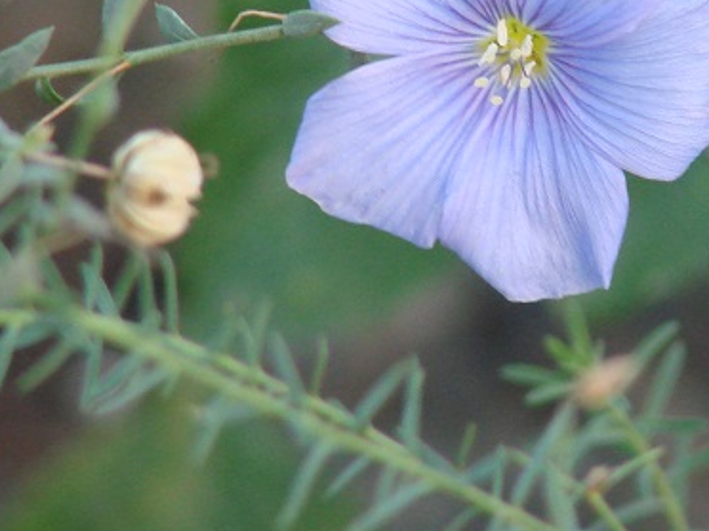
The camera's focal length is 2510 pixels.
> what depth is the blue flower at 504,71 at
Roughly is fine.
200 mm
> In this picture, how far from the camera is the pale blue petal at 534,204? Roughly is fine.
189 mm
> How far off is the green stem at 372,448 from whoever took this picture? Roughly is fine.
155 mm
